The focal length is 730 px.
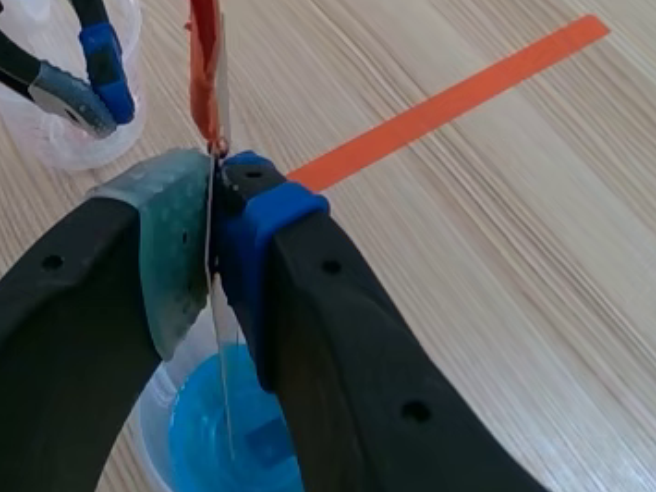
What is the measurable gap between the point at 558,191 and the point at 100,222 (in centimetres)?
37.2

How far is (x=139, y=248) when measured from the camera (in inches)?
3.85

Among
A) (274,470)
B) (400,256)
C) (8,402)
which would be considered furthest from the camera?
(400,256)

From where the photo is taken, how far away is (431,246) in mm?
409

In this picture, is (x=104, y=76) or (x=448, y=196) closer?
(x=104, y=76)

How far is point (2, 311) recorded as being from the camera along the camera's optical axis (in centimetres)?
7.5

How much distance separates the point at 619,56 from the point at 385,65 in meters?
0.153

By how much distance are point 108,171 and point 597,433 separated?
299 millimetres

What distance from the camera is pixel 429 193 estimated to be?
16.62 inches

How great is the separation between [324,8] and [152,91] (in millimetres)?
129

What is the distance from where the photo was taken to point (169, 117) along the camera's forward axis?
1.431 ft

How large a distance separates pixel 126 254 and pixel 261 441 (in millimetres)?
266

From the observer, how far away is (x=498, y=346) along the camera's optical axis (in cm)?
38.8

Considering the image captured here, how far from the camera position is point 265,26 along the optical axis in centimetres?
46.7

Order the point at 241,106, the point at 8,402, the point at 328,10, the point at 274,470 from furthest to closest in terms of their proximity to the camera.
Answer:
the point at 328,10, the point at 241,106, the point at 274,470, the point at 8,402

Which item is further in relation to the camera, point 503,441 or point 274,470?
point 503,441

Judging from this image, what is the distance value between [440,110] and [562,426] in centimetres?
19.2

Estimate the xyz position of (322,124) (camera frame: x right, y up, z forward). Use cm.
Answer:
(-0.4, 7.4, 43.9)

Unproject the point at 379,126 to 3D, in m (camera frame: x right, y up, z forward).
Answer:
(0.031, 0.073, 0.439)

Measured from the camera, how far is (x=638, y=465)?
0.368 m

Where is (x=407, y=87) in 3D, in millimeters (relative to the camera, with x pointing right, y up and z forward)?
(50, 100, 451)

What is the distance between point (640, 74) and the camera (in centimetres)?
46.3

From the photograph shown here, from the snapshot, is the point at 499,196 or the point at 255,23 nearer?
the point at 499,196
